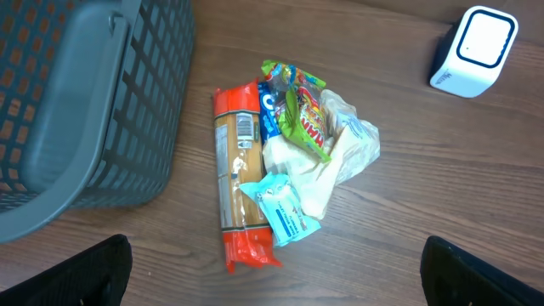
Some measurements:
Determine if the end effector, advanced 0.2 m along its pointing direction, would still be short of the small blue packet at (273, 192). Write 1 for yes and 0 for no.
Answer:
1
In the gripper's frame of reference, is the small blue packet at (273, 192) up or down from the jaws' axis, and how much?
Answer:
0.150 m down
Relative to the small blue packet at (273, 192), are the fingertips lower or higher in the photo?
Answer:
lower
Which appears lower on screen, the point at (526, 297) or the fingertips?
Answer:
the point at (526, 297)
